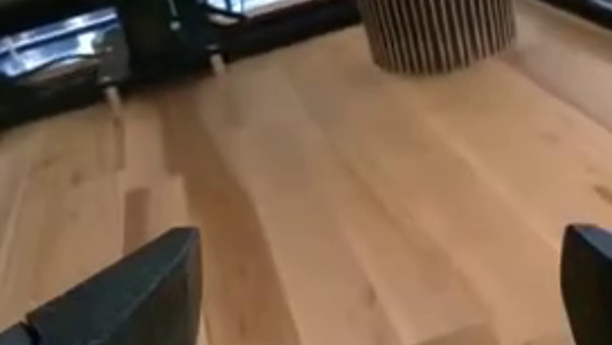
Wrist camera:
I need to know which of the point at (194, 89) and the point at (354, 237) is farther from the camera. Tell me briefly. I think the point at (194, 89).
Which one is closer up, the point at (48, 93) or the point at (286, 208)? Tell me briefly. The closer one is the point at (286, 208).
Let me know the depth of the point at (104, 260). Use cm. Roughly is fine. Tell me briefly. Its depth is about 47 cm.
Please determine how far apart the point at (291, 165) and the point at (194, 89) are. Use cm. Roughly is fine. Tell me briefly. 23 cm or so.
